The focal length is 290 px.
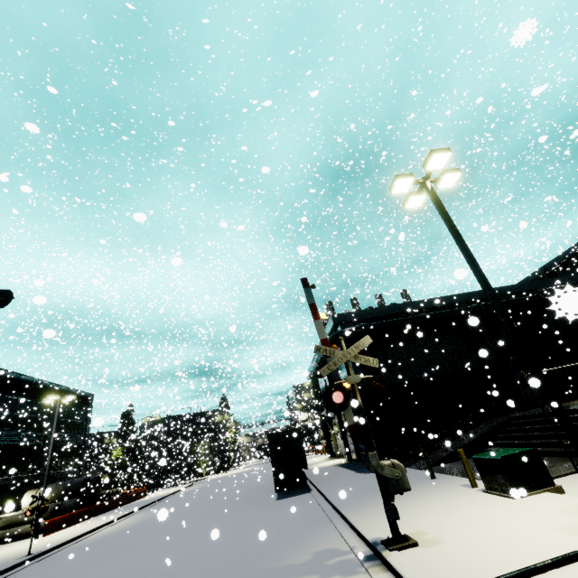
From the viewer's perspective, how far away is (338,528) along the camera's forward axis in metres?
9.61

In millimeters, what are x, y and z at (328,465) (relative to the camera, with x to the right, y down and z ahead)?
(3762, 16906, 27672)

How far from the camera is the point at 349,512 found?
10281 mm

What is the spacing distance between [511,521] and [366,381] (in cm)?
439

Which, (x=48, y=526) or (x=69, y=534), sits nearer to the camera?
(x=69, y=534)

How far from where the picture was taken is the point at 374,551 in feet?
23.4

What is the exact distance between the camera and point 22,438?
103 feet

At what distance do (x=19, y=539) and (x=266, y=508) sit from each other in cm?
2371

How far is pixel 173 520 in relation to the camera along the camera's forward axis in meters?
18.1

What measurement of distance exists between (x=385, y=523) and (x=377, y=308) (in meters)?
16.0

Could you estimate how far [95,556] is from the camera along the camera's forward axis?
525 inches

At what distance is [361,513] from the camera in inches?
394

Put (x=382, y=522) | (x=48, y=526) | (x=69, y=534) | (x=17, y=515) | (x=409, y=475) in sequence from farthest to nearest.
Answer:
(x=17, y=515) > (x=48, y=526) > (x=69, y=534) > (x=409, y=475) > (x=382, y=522)

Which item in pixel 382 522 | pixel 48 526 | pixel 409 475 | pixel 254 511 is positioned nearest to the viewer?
pixel 382 522

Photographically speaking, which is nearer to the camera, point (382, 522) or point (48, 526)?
point (382, 522)

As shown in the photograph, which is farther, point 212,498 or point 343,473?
point 212,498

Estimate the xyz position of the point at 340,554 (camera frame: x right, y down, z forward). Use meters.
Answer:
(1.36, 7.11, 7.73)

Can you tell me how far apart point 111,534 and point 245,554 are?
14.9m

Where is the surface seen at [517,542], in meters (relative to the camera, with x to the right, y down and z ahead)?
(4.56, 5.07, 5.78)

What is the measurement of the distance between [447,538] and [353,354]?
182 inches

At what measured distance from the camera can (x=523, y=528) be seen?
6293mm

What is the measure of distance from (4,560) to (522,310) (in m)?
38.2

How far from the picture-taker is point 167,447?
57.6 metres
